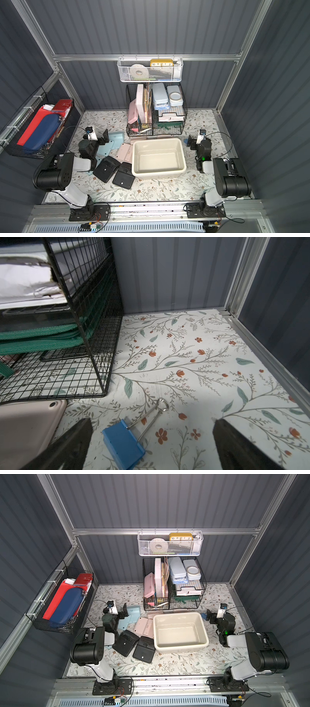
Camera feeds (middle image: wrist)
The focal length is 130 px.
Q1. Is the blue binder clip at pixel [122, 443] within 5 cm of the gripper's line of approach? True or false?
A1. false

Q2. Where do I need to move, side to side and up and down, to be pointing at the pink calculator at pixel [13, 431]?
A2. 19.2 cm to the left / 8.2 cm down

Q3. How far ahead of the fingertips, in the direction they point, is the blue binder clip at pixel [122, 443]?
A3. roughly 3.3 cm

